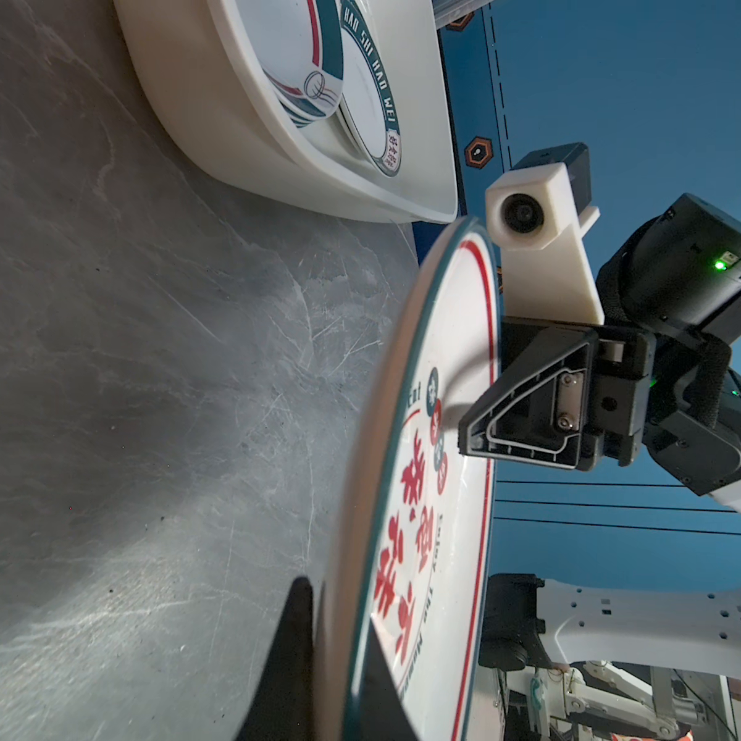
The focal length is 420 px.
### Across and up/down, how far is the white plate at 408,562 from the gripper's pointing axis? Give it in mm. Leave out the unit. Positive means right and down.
27, 20

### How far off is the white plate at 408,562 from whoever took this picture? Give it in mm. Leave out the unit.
128

